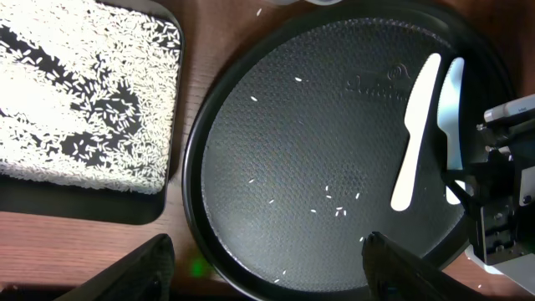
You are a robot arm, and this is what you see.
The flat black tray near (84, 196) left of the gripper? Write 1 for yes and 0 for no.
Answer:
1
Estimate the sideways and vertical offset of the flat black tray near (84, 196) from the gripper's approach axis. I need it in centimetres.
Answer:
17.7 centimetres to the left, 8.1 centimetres down
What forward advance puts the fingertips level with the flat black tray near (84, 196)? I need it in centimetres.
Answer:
About 14.1 centimetres
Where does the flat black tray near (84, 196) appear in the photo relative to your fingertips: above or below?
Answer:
Above
